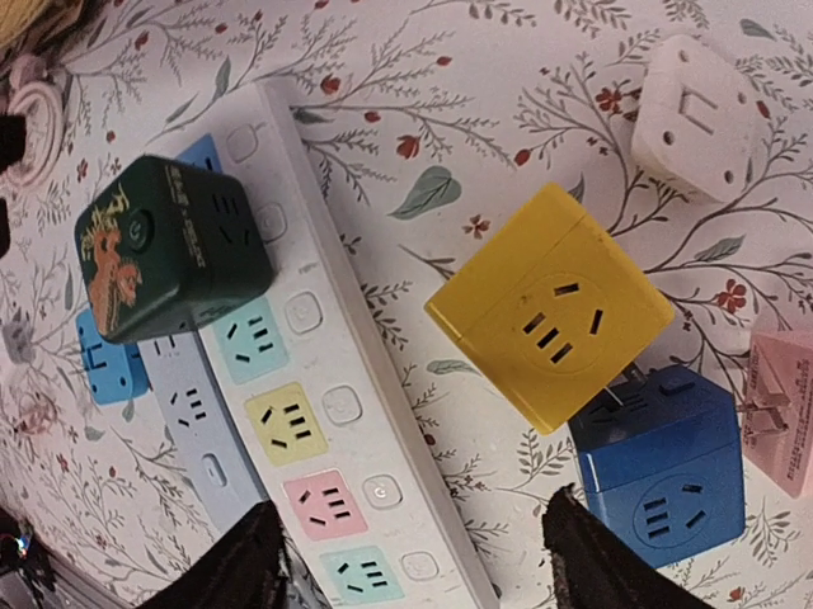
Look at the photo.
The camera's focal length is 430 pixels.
Along the image's vertical axis, the dark blue cube near column 658, row 456 is displaced from the plug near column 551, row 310 in this direction: down.
The gripper is, relative to the dark blue cube near column 658, row 456 in this image, on the left.
Direction to move the gripper sideways, away from the plug: left.
